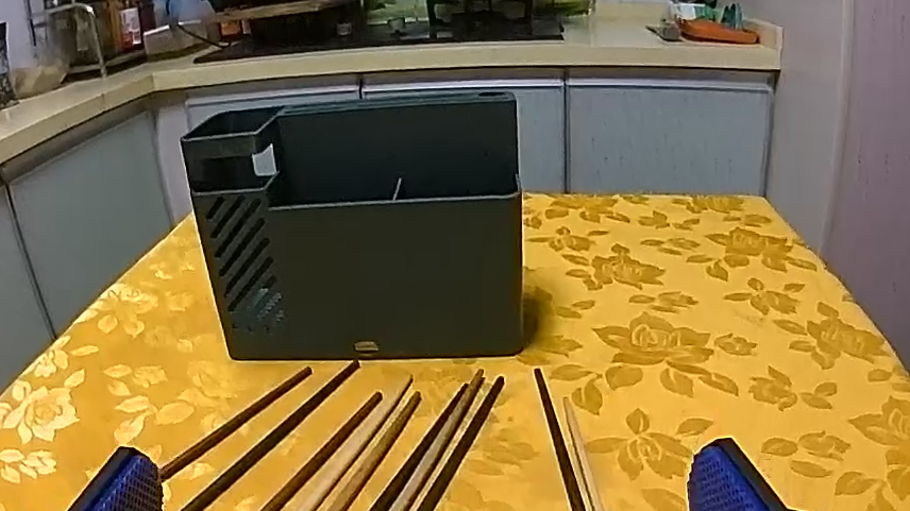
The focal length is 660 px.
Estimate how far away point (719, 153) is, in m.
1.094
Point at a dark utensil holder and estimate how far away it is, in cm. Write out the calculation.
Location: (368, 245)
Endpoints: (197, 233), (524, 222)
Apparent span = sqrt((524 - 197)^2 + (233 - 222)^2) = 327 px
True span ≈ 20.1 cm
Depth = focal length * true span / apparent span = 660 * 20.1 / 327 = 40.6 cm
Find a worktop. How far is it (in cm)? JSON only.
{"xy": [697, 320], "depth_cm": 45.7}
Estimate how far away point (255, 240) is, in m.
0.392
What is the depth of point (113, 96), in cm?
107.8
